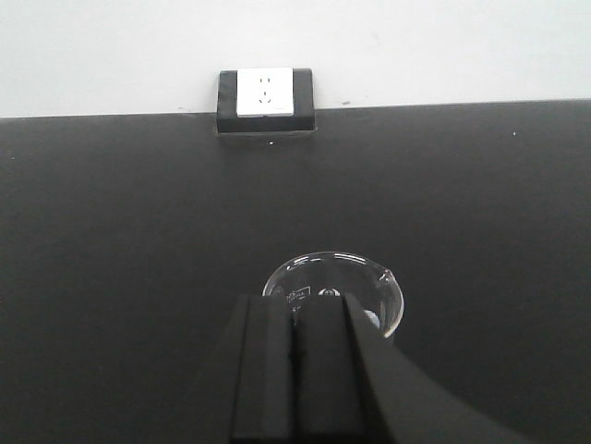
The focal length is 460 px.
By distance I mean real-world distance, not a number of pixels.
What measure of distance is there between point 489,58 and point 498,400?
1.892 feet

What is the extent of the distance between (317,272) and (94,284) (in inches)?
8.97

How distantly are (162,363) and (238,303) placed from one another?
0.254 m

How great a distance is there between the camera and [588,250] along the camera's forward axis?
425 mm

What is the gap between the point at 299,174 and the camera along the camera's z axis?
0.569 m

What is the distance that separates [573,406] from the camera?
292 millimetres

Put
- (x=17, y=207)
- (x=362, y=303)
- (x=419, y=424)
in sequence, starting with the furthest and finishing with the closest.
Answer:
(x=17, y=207) > (x=362, y=303) > (x=419, y=424)

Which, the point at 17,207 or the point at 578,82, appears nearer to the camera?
the point at 17,207

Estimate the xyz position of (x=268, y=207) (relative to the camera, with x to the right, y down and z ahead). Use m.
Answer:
(-0.030, 0.000, 0.505)

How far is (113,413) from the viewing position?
0.974ft

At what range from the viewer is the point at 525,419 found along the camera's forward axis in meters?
0.286

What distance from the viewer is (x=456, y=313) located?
36.3 centimetres

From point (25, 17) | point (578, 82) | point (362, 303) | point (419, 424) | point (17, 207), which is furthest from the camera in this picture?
point (578, 82)

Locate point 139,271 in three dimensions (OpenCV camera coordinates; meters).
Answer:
(-0.142, 0.058, 0.419)

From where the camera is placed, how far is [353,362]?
0.091 meters

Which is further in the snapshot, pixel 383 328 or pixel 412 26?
pixel 412 26

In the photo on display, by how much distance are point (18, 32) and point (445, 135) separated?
64.9cm

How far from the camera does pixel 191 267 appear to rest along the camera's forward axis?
42.1cm

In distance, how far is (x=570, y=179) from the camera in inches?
21.13

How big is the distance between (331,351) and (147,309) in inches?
12.45

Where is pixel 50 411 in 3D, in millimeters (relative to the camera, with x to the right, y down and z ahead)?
(-160, 133, 300)

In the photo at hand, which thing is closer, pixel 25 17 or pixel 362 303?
pixel 362 303

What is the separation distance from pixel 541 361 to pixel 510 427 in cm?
6.3
